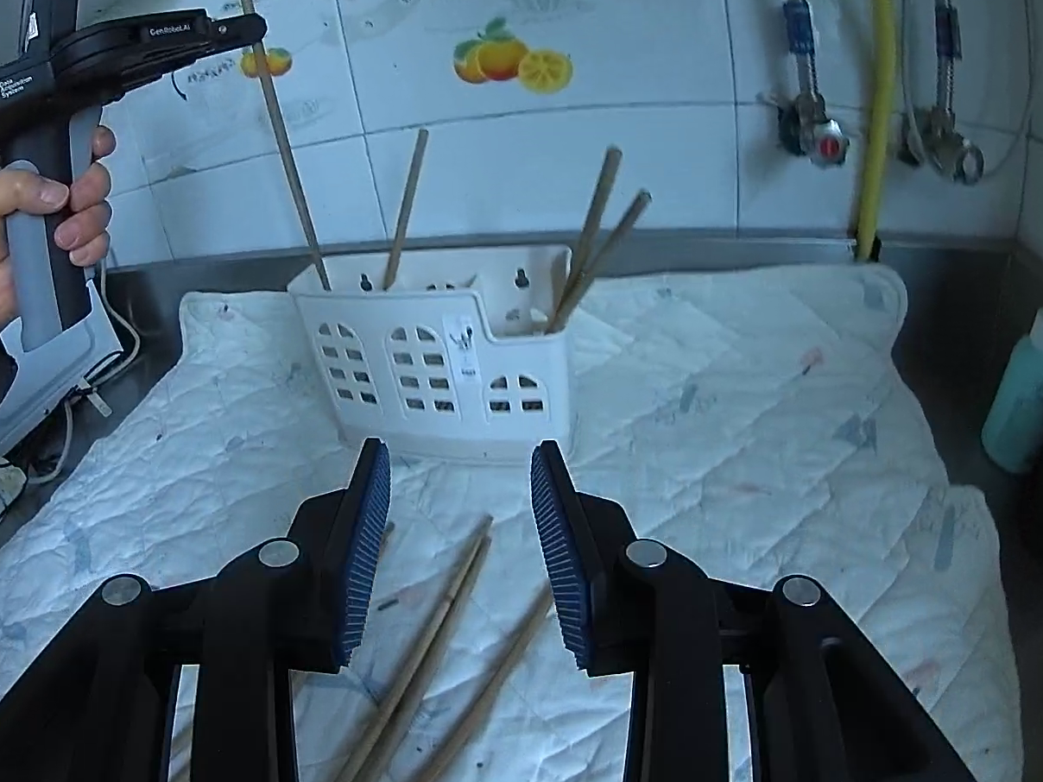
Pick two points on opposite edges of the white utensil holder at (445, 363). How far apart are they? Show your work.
Physical size ≈ 15.3 cm
Edges: (428, 250), (432, 456)
Size in the image = √((432 − 428)² + (456 − 250)²) = 206 px
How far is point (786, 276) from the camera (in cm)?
37.6
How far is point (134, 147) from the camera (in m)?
0.565
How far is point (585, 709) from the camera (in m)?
0.205
